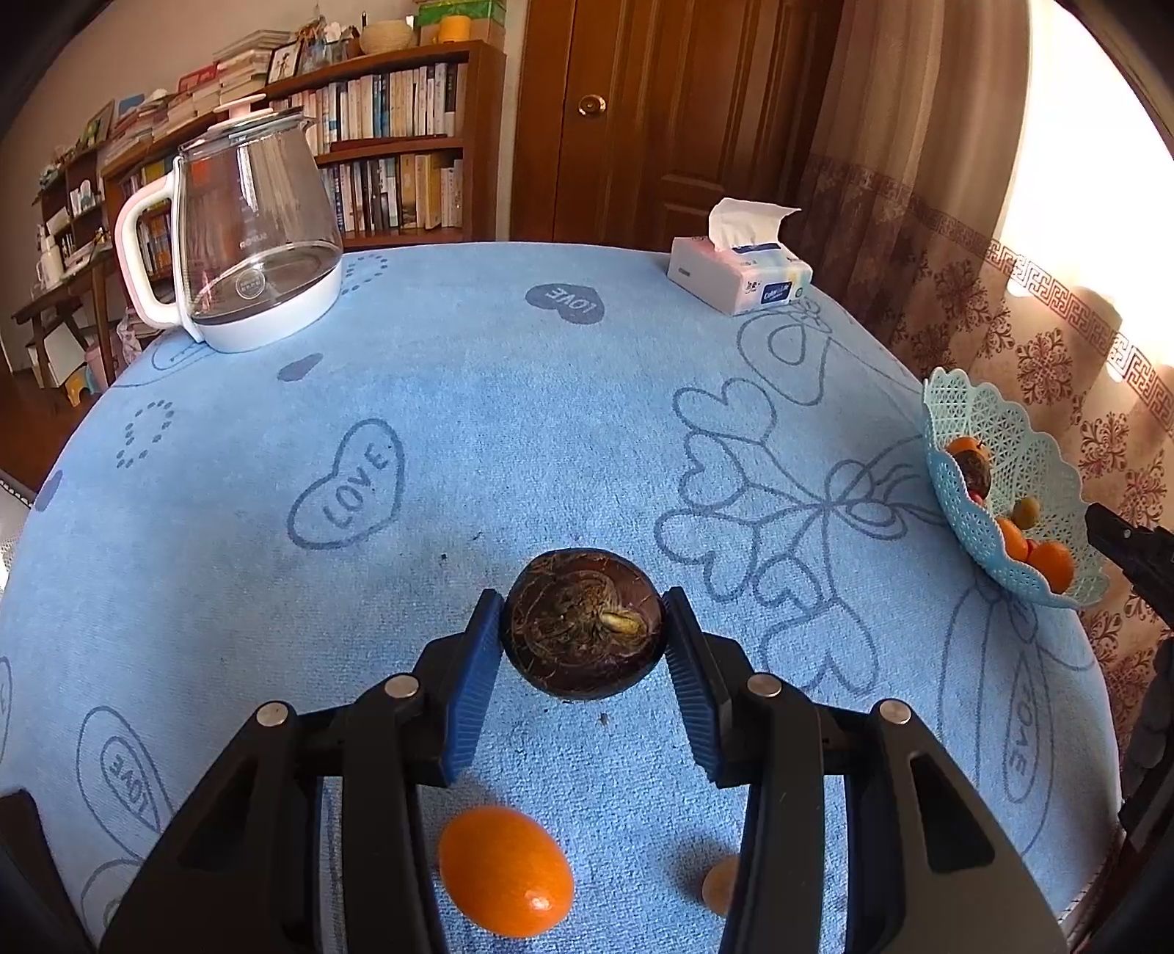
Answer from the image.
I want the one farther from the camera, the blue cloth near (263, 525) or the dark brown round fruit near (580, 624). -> blue cloth
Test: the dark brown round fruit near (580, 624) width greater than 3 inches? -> No
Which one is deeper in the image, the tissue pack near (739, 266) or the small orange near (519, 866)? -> tissue pack
